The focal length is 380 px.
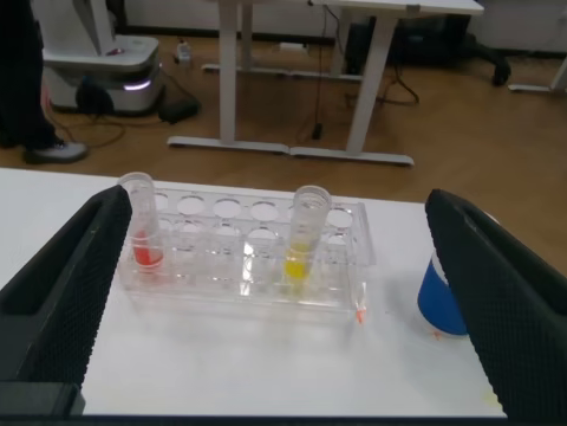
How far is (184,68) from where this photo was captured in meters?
2.54

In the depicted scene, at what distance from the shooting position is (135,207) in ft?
1.04

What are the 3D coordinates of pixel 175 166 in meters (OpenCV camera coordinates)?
(-0.494, -0.213, 1.712)

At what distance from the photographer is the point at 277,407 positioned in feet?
1.02

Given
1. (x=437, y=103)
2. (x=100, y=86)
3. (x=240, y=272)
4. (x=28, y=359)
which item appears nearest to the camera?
(x=28, y=359)

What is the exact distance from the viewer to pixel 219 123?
6.659 ft

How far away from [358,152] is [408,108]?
28.91 inches

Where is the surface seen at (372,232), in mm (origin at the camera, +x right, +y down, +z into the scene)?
(106, 24, 474)

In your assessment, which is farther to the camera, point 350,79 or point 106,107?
point 350,79

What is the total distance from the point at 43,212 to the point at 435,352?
45.9cm

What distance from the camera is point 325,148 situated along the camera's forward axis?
193.7 cm

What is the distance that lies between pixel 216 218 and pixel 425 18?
10.198 ft

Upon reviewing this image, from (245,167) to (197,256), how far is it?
1.39m

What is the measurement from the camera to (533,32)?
3.10m

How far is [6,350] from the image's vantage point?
7.2 cm

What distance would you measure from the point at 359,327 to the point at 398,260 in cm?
10.4

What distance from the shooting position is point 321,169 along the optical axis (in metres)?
1.80

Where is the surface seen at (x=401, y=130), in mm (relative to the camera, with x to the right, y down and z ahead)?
(629, -444, 2136)

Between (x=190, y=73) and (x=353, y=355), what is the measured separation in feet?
8.09

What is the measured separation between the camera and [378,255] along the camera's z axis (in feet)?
1.47

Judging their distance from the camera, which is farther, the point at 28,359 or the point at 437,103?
the point at 437,103

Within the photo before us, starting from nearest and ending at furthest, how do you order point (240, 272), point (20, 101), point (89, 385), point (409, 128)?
point (89, 385) → point (240, 272) → point (20, 101) → point (409, 128)

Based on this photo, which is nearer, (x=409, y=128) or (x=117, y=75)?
(x=117, y=75)
